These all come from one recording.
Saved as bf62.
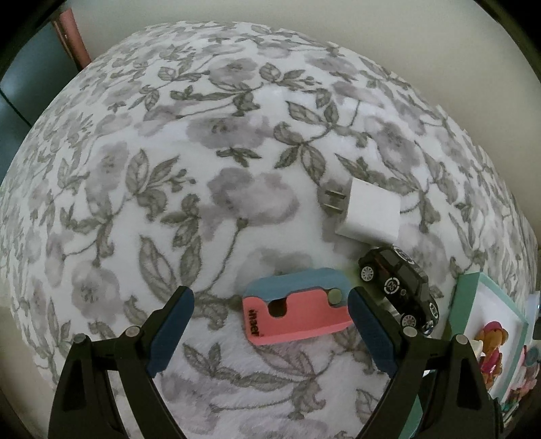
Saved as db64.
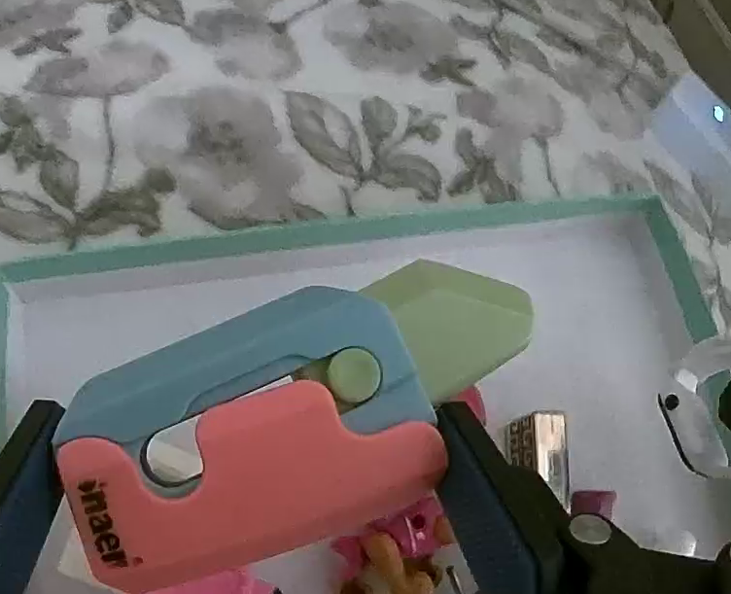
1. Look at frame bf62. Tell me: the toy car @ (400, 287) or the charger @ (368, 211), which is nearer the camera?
toy car
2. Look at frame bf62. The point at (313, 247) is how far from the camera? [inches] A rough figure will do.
6
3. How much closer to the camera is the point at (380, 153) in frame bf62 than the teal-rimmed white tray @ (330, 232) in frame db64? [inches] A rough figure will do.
2
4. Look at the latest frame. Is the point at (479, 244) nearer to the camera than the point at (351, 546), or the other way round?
point at (351, 546)
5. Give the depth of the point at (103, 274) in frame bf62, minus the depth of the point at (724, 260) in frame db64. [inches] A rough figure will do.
-7
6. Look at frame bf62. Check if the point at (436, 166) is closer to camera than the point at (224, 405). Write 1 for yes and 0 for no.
0
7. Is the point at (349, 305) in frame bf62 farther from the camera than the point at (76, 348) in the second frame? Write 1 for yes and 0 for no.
0
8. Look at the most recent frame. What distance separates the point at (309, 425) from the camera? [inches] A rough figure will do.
4
